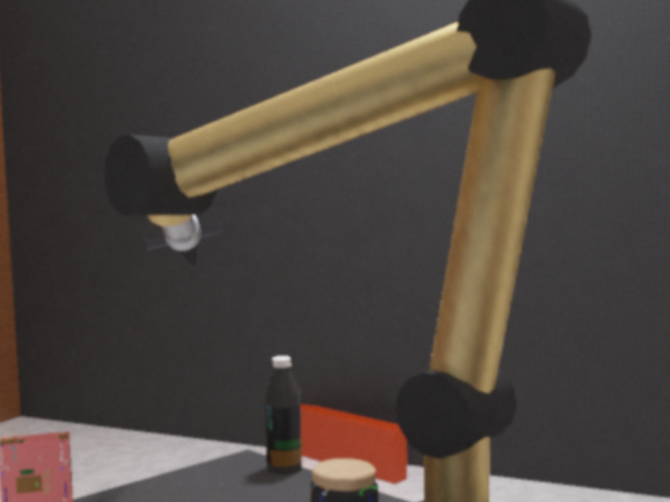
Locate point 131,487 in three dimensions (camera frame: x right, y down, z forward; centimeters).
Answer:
(-33.7, 39.2, 115.9)

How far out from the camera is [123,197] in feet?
3.21

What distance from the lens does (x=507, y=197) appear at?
881 mm

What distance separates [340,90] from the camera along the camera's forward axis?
0.91m

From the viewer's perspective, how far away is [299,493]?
44.83 inches

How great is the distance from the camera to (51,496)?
2.845ft

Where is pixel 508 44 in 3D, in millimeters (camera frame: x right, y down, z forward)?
(187, -224, 841)

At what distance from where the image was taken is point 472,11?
0.87m

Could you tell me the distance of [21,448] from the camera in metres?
0.85

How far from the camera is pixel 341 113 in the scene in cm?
91.1

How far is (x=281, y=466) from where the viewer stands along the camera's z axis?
1226 millimetres
